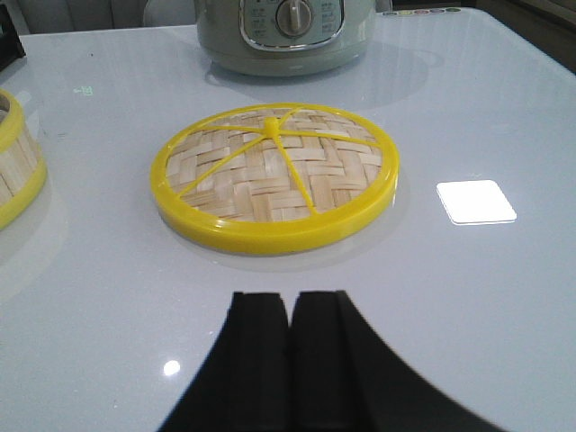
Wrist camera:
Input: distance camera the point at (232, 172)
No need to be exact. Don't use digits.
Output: three hundred sixty-three millimetres
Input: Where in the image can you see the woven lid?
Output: (274, 175)
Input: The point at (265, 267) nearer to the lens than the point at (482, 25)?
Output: yes
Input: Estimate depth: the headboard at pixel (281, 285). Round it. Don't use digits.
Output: can't see any headboard
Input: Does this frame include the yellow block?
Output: no
